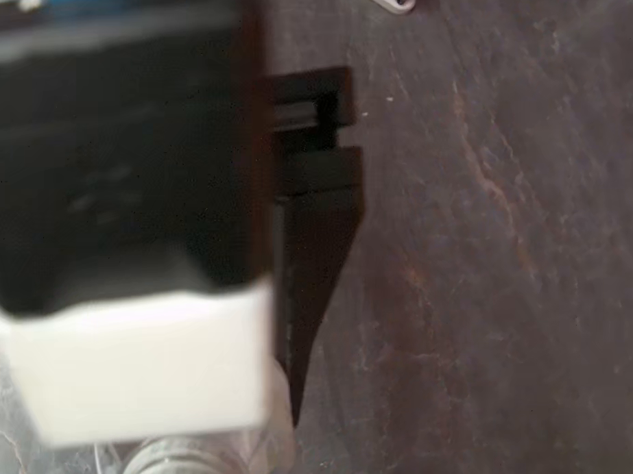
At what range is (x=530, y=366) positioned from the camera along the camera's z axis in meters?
0.439

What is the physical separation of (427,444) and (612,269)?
0.225m

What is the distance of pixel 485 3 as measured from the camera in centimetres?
53.7

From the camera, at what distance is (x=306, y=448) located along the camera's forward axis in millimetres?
358

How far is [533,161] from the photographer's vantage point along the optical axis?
498 millimetres

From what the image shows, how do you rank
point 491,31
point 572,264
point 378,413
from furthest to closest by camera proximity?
point 491,31 → point 572,264 → point 378,413

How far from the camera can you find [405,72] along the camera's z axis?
48.4cm

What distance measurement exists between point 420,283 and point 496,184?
117 mm

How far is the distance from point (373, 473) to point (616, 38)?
18.35 inches

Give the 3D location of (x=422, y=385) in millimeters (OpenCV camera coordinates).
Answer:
(78, 111, 403)

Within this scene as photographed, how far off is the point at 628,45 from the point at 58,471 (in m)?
0.642

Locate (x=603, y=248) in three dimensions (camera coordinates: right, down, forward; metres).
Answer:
(0.235, 0.011, 0.494)

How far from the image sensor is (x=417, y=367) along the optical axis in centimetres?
40.7

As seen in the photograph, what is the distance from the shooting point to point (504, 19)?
0.537 metres

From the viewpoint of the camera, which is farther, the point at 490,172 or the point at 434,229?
the point at 490,172

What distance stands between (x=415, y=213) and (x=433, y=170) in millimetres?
43

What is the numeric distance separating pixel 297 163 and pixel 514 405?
1.218ft

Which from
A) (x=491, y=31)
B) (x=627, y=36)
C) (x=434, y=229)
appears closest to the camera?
(x=434, y=229)

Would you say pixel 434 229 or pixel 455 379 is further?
pixel 434 229

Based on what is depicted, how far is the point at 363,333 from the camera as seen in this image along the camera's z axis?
1.311 feet

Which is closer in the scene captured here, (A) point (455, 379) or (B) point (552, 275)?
(A) point (455, 379)

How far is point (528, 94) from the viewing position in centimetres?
51.9

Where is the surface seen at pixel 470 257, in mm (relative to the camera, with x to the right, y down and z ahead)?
(122, 17, 450)
